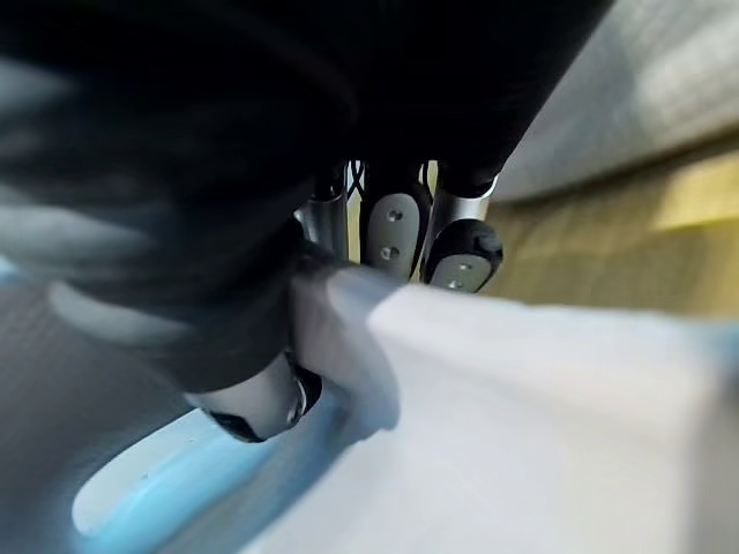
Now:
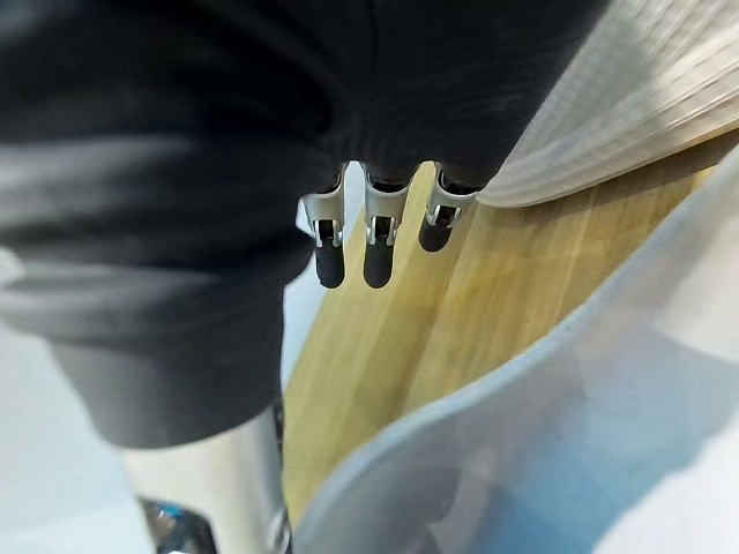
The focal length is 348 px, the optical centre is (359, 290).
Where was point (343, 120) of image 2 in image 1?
on the gripper
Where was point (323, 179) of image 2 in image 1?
on the gripper
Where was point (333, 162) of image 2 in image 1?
on the gripper
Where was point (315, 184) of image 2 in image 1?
on the gripper
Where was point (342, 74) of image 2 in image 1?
on the gripper
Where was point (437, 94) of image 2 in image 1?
on the gripper
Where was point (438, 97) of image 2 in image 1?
on the gripper
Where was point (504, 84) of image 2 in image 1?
on the gripper
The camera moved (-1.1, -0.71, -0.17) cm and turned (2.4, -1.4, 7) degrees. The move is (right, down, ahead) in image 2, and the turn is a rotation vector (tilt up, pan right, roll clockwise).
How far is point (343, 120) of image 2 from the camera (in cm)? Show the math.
In image 1: it moves with the camera, so can't triangulate
Estimated depth ≈ 6.0 cm
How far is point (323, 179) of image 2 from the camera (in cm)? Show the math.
In image 1: it moves with the camera, so can't triangulate
Estimated depth ≈ 6.3 cm
